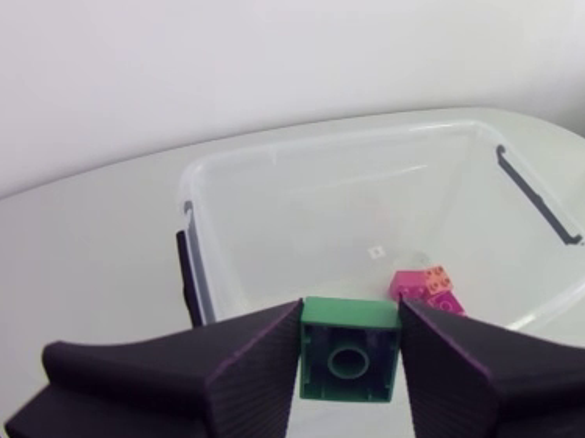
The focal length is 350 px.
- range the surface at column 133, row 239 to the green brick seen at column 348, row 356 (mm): 382
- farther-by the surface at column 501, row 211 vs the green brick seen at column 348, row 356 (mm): 192
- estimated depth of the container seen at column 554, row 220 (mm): 236
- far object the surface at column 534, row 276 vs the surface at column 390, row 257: surface at column 390, row 257
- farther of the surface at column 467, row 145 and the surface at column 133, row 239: surface at column 133, row 239
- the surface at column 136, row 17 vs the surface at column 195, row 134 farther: surface at column 195, row 134
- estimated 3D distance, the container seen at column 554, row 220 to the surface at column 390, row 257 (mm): 198
